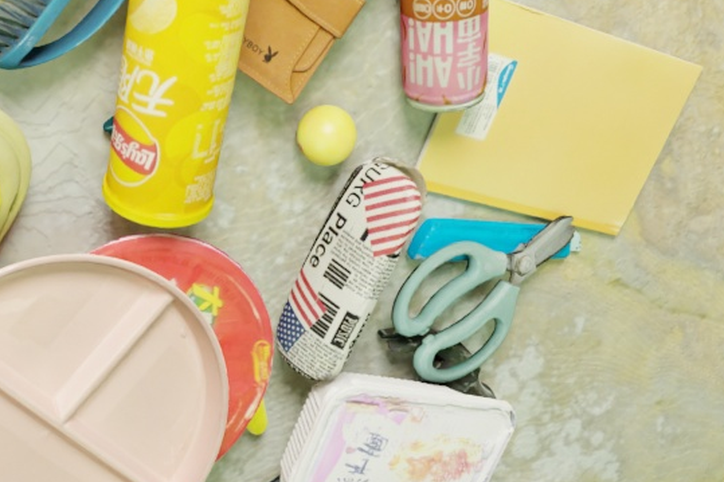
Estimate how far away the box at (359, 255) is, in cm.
86.7
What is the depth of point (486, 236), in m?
0.936
